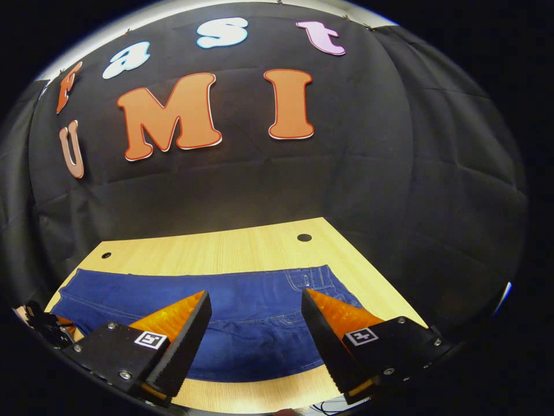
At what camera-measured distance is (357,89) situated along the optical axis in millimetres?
533

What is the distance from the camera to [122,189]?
0.55 meters

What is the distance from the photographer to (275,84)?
49.1 cm

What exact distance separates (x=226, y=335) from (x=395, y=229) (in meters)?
0.75

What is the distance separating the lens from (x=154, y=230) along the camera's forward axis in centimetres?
67.1

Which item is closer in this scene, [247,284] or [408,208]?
[247,284]

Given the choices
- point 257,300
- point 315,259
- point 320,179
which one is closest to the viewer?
point 257,300

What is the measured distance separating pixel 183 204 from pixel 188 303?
61.8 cm

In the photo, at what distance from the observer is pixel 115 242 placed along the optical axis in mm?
621

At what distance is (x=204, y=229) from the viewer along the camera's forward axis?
71.3 cm

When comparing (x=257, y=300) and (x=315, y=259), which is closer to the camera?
(x=257, y=300)

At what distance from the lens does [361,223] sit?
0.74m

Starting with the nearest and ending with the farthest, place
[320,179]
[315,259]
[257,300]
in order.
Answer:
[257,300], [315,259], [320,179]

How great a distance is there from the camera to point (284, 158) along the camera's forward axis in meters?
0.64

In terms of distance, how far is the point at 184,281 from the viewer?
42.0 centimetres

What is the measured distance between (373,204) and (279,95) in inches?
22.96

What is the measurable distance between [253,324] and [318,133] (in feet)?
2.21

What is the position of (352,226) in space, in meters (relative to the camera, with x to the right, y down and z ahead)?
(0.333, 0.090, 0.765)

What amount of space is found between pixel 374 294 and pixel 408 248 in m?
0.50

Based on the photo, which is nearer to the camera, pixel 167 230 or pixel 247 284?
pixel 247 284

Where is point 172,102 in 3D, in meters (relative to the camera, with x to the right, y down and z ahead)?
(-0.326, -0.404, 0.447)

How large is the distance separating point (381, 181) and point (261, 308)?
657mm

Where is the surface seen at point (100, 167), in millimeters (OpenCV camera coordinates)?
(-712, -203, 479)
